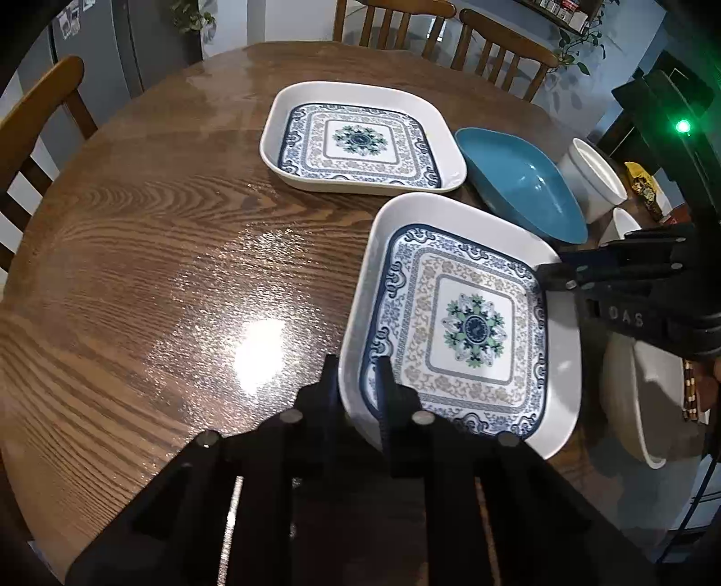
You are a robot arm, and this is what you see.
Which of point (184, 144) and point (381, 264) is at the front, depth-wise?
point (381, 264)
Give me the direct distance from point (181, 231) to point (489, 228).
about 20.1 centimeters
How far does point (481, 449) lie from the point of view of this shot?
about 6.7 centimeters
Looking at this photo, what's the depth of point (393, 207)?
about 15.4 centimeters
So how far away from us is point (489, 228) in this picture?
about 16.8 centimeters
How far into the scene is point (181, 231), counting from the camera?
about 14.4 centimeters
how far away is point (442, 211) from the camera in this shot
about 16.5 centimeters
